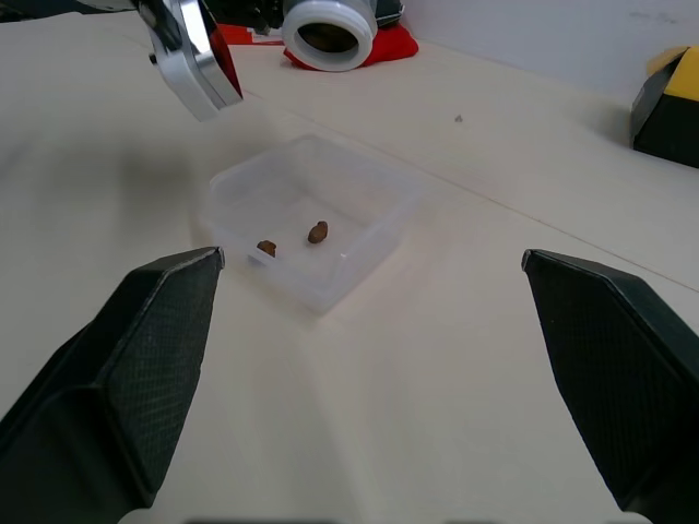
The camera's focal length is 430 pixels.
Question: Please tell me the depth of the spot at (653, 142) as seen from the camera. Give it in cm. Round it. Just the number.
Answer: 49

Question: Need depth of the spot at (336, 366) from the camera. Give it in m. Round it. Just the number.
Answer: 0.23

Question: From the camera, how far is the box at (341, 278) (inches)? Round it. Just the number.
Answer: 11

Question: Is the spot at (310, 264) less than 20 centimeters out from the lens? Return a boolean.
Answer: false

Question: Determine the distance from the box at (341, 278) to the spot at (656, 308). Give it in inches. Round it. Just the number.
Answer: 9

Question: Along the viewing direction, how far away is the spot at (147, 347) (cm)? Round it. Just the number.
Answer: 6

